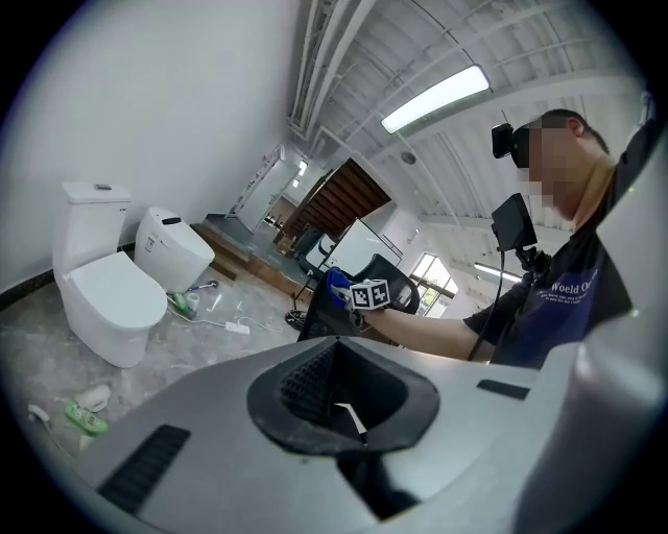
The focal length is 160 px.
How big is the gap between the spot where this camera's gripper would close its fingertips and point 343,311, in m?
0.513

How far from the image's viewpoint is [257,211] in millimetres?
3625

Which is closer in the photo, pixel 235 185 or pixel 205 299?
pixel 205 299

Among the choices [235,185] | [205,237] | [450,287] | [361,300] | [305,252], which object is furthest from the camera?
[450,287]

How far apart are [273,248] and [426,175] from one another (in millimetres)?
3440

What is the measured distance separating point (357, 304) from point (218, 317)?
1.396 metres

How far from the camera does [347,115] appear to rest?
190.8cm

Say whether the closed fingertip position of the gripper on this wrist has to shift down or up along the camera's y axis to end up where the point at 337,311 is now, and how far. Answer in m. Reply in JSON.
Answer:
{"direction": "down", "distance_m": 0.135}

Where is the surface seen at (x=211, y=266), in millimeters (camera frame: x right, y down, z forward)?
(-1598, 52, 1717)

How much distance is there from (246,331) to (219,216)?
2.494 m

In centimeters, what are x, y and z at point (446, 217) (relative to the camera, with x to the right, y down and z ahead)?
(208.6, -86.0, 262.4)

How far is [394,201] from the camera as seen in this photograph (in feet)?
10.731

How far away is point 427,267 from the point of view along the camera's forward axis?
509.0 centimetres

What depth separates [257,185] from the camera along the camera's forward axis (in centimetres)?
370.7

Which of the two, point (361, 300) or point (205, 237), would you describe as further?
point (205, 237)

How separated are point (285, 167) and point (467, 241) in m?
4.618

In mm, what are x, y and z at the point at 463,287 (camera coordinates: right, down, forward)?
(4345, 856, 4552)

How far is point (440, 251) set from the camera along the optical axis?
11.839ft

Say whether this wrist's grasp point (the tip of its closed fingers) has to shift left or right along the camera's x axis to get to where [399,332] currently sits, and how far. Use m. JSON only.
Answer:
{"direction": "right", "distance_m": 0.149}

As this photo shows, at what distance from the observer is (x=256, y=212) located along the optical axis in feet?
11.899

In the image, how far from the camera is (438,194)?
91.21 inches

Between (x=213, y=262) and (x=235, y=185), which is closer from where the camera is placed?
(x=213, y=262)

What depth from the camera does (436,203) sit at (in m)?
2.563

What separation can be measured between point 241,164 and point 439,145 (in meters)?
2.882

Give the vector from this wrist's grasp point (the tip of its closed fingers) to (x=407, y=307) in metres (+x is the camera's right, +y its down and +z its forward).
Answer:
(0.310, 0.148, 0.555)

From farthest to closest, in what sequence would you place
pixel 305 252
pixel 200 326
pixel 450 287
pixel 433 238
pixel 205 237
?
pixel 450 287 > pixel 305 252 > pixel 433 238 > pixel 205 237 > pixel 200 326

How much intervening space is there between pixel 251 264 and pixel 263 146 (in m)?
2.106
